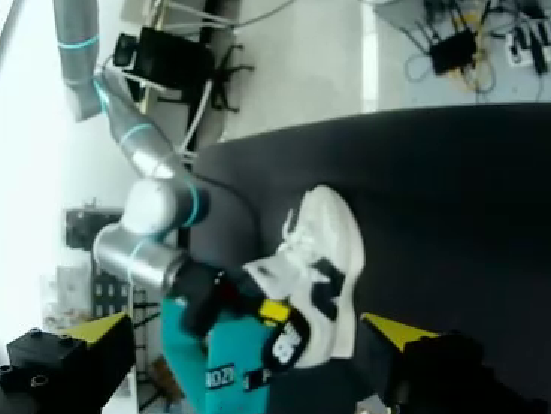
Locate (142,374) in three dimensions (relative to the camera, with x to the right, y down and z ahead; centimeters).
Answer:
(-161.5, 211.5, 329.4)

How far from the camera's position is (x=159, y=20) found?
2.46 metres

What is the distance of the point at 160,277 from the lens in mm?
482

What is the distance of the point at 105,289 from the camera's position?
2.62 metres

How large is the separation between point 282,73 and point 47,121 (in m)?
2.36

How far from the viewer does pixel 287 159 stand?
0.66 metres

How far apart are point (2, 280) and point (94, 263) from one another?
4.050 ft

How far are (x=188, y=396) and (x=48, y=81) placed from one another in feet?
10.53

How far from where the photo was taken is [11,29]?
2.03 m

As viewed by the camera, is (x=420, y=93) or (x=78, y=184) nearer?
(x=420, y=93)

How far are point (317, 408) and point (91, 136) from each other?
3.13 metres

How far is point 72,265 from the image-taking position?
2554 mm

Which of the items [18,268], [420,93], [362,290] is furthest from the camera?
[18,268]

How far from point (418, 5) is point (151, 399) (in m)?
4.16

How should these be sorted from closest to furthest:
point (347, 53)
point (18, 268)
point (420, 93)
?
point (420, 93) < point (347, 53) < point (18, 268)

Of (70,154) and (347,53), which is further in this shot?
(70,154)

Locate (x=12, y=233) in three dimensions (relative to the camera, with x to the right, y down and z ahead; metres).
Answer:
(-2.658, 0.295, 2.384)

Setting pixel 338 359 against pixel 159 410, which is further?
pixel 159 410

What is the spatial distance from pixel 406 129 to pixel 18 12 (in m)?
3.86

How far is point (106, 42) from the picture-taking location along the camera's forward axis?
2.70 metres

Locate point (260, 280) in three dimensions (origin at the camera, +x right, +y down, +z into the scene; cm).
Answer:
(-2.0, 10.3, 43.4)

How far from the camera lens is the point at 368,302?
1.495 ft

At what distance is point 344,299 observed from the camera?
1.551 ft
